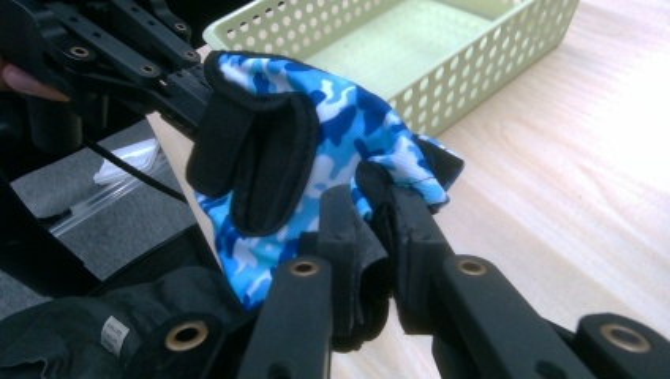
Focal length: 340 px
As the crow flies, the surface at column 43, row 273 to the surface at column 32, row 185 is 46.8 inches.
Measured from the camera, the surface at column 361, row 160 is 4.2 inches away.
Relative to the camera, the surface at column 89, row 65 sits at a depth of 5.4 inches.
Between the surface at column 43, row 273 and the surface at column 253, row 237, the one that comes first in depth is the surface at column 253, row 237.
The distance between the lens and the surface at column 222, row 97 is 5.5 inches.
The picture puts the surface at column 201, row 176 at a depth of 6.0 inches.
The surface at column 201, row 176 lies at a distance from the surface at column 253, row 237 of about 1.5 inches.
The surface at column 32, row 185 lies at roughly 52.2 inches from the camera.
